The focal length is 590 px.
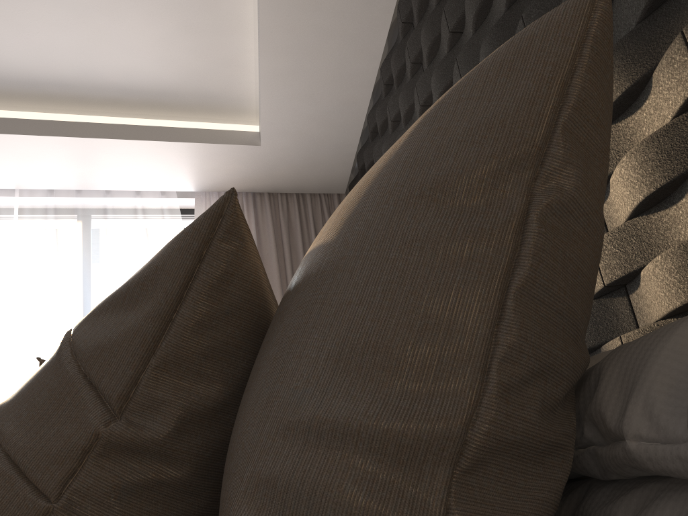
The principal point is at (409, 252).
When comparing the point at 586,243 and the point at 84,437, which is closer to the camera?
the point at 586,243

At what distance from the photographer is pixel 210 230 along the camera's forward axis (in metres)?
0.58

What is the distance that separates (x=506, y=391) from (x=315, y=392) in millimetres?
138

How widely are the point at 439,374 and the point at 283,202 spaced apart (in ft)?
11.5

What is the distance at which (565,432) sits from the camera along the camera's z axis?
1.52ft

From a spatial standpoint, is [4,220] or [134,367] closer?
[134,367]

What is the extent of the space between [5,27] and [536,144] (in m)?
2.74

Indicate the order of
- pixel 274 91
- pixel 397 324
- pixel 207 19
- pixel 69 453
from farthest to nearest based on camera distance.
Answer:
1. pixel 274 91
2. pixel 207 19
3. pixel 69 453
4. pixel 397 324

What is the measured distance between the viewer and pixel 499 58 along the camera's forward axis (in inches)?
20.0

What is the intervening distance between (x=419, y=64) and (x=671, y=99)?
149cm

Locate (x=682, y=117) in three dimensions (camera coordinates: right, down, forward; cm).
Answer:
(46, -22, 98)

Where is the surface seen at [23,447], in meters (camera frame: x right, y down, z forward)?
(-0.36, 0.18, 0.56)

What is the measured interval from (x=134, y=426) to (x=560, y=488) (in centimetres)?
39

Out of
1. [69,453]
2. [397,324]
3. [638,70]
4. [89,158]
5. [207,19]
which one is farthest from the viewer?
[89,158]

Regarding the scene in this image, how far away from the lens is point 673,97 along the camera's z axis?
98 centimetres

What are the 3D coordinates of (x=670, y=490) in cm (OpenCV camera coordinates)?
(18, 17, 41)

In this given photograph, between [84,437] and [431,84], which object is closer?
[84,437]

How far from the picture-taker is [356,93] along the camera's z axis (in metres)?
2.95

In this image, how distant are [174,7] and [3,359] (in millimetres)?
1932

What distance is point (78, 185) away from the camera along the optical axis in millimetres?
3277

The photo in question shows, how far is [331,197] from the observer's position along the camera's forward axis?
3.97 meters

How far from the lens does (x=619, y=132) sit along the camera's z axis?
3.80 feet

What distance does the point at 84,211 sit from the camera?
3.34 metres
